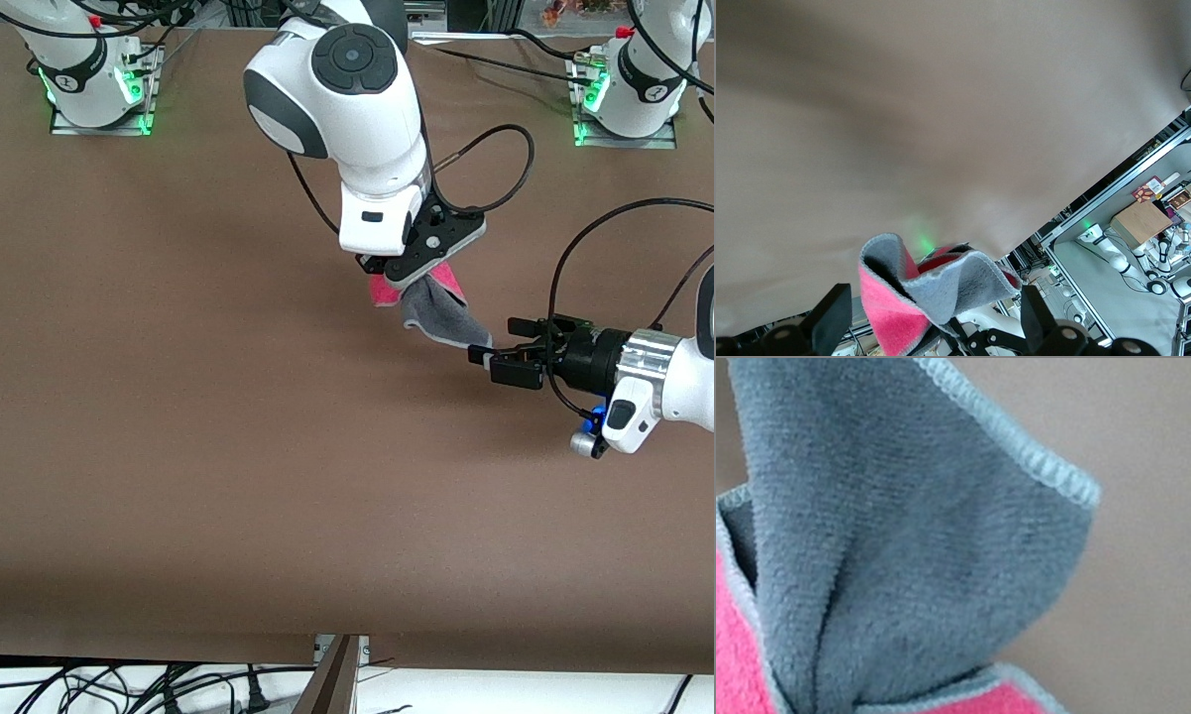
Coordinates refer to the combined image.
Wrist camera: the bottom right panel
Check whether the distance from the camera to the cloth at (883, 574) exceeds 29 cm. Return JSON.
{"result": false}
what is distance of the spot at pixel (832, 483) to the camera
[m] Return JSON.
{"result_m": 0.151}
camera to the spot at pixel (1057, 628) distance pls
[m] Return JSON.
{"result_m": 0.429}
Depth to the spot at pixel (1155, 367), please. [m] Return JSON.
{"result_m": 0.432}
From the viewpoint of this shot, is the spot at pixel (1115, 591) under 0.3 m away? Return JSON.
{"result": false}
